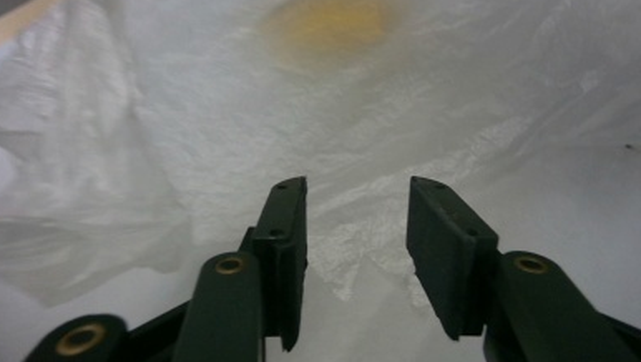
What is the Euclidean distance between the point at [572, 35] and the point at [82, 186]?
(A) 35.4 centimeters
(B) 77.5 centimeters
(A)
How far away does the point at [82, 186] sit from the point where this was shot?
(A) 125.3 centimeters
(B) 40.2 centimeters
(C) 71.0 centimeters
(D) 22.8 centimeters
(D)
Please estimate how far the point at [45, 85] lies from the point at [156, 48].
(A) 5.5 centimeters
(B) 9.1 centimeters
(B)
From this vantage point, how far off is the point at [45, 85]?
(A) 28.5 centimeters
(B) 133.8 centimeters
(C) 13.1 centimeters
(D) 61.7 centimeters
(A)
